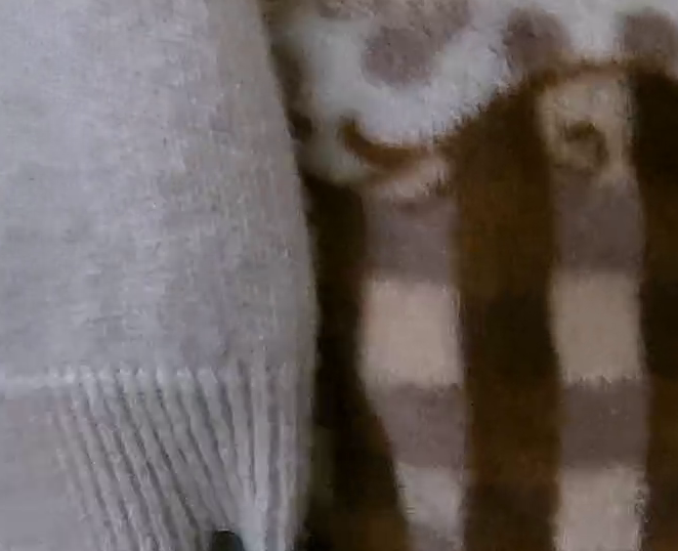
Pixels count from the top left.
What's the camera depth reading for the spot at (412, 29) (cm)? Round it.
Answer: 11 centimeters
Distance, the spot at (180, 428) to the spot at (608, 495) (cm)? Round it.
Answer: 8 centimeters
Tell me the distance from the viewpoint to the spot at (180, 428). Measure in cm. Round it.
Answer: 12 centimeters
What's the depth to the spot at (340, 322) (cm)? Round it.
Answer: 12 centimeters
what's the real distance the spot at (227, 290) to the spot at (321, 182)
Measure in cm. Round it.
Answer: 3 centimeters
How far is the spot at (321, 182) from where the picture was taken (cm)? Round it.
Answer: 12 centimeters
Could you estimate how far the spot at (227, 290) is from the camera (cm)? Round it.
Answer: 11 centimeters
